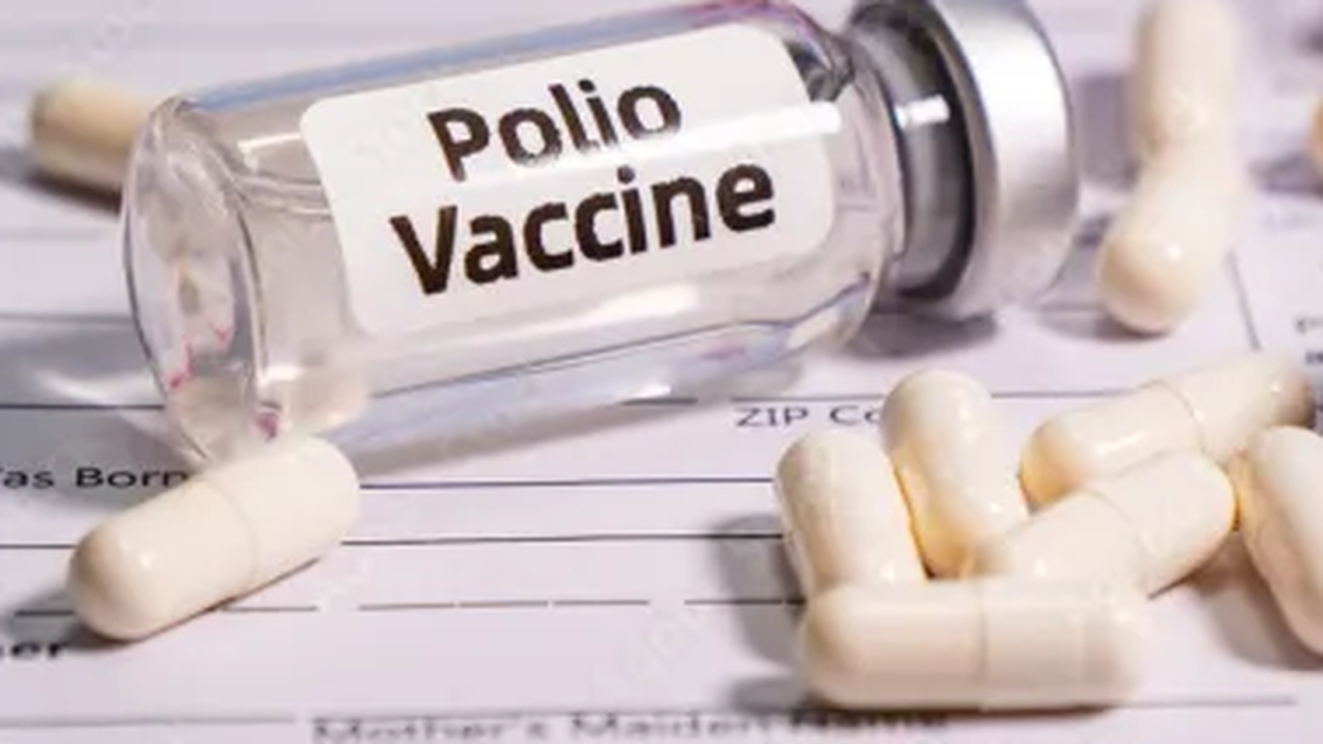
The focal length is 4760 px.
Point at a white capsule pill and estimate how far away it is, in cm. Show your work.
Location: (975, 644)
Edges: (801, 647), (1146, 644)
Span in pixels = √((1146 − 801)² + (647 − 644)²) = 345 px
Actual span ≈ 1.8 cm
Depth = focal length × actual span / span in pixels = 4760 × 1.8 / 345 = 24.8 cm
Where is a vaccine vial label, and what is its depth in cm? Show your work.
Location: (570, 179)
Edges: (333, 214), (836, 124)
Span in pixels = √((836 − 333)² + (214 − 124)²) = 511 px
Actual span ≈ 2.9 cm
Depth = focal length × actual span / span in pixels = 4760 × 2.9 / 511 = 27.0 cm
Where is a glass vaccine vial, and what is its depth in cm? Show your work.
Location: (588, 214)
Edges: (134, 298), (1069, 124)
Span in pixels = √((1069 − 134)² + (298 − 124)²) = 951 px
Actual span ≈ 5.4 cm
Depth = focal length × actual span / span in pixels = 4760 × 5.4 / 951 = 27.0 cm
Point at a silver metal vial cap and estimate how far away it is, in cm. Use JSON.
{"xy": [972, 141], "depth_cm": 27.5}
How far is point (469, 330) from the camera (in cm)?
26.6
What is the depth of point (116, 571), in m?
0.25
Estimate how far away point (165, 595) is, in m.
0.25
